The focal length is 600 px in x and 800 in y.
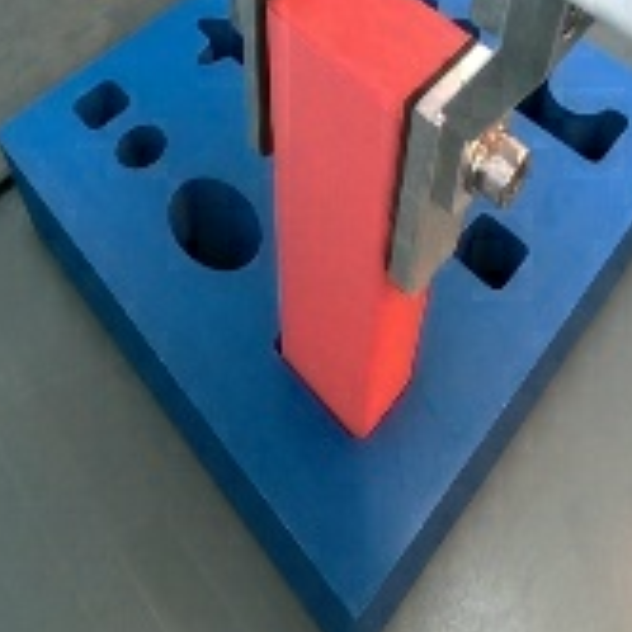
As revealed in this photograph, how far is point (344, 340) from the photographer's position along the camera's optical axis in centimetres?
16.9

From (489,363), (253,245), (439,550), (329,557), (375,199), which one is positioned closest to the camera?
(375,199)

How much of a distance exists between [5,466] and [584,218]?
0.816 ft

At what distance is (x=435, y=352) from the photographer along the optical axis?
0.208 m

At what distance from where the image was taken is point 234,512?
236 millimetres

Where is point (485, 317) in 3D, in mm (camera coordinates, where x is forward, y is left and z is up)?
(214, -61, 0)

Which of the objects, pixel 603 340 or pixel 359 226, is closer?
pixel 359 226

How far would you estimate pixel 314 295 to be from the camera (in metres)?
0.169

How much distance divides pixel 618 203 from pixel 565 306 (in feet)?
0.161

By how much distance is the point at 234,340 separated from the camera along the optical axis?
21.3cm

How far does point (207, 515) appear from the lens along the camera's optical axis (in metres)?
0.235

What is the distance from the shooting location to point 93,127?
0.942ft

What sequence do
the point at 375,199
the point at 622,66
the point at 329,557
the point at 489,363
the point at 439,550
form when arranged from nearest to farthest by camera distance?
the point at 375,199 < the point at 329,557 < the point at 489,363 < the point at 439,550 < the point at 622,66

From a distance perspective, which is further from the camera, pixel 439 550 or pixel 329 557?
pixel 439 550

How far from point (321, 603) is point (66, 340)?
0.158 m

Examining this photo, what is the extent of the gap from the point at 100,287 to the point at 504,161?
0.564 ft

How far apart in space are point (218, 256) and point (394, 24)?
167 mm

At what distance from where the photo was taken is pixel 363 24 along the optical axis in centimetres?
12.4

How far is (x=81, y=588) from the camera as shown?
0.224 meters

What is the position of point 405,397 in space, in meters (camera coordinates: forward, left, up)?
(0.200, -0.030, -0.020)

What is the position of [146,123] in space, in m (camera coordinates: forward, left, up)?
(0.267, 0.077, 0.065)

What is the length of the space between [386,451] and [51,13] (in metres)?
0.273

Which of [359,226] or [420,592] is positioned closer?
[359,226]
